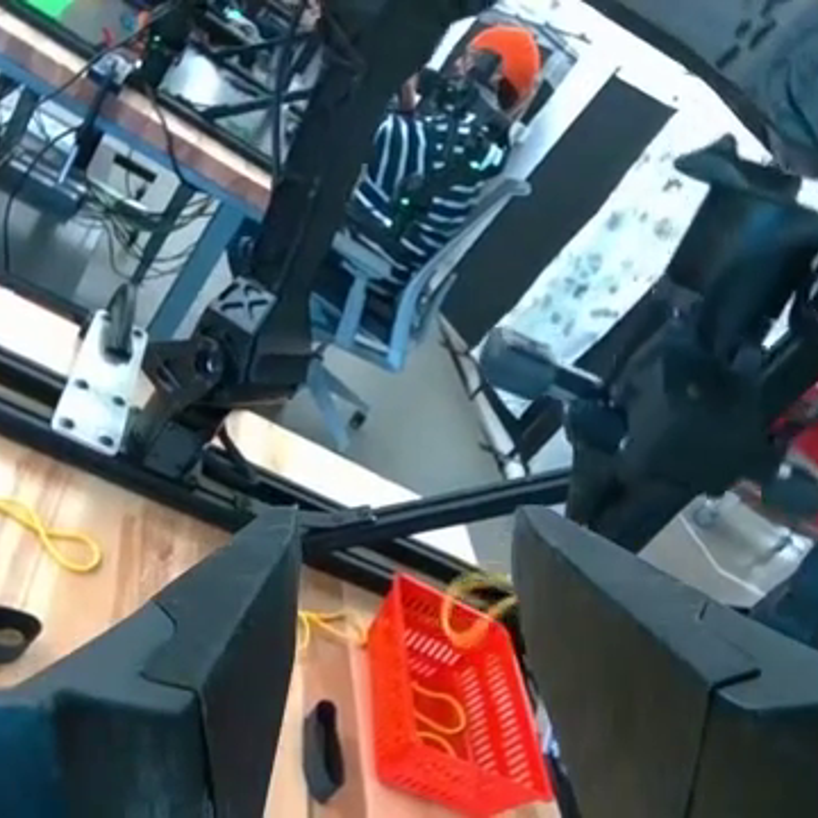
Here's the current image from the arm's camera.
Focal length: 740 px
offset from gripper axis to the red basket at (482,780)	right 72 mm; down 311 mm
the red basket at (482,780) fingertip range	406 mm
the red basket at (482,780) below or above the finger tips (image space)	below
